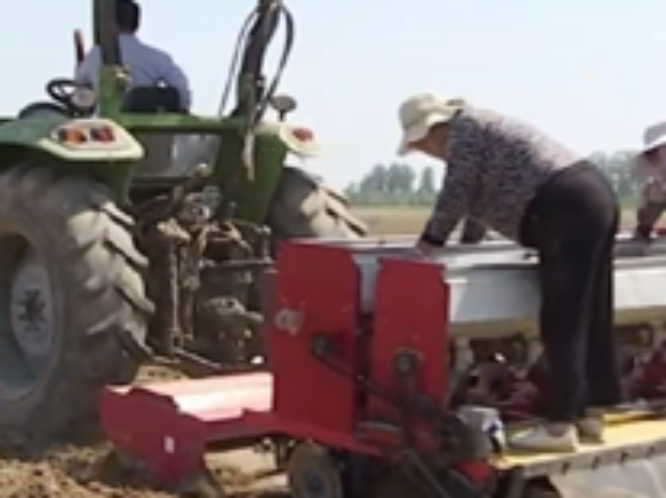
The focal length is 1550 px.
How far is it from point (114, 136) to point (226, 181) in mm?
922

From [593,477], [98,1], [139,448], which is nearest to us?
[593,477]

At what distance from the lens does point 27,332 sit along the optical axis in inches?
270

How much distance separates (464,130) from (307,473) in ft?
4.00

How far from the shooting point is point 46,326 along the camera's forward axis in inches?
265

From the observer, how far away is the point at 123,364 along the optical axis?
618 cm

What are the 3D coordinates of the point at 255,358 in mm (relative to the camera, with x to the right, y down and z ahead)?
(-347, 485, 6921)

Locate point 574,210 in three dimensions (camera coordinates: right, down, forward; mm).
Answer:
(742, -122, 4867)

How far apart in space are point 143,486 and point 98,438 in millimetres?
748

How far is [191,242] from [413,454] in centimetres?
227

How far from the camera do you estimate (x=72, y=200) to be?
6.27 meters

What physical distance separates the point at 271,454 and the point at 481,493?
133 cm

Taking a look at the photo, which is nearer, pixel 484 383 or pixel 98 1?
pixel 484 383

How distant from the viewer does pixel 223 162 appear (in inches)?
281

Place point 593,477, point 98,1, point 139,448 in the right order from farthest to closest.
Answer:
point 98,1 → point 139,448 → point 593,477

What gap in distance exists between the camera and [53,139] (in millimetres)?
6246

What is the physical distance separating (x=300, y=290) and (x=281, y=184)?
2.35m

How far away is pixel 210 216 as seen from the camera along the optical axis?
6.99 metres

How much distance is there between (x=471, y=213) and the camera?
16.7 feet

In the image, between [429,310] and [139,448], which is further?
[139,448]

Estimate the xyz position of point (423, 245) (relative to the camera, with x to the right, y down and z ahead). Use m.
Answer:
(0.29, -0.01, 5.18)

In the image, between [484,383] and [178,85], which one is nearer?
[484,383]

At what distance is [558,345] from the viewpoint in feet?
15.9
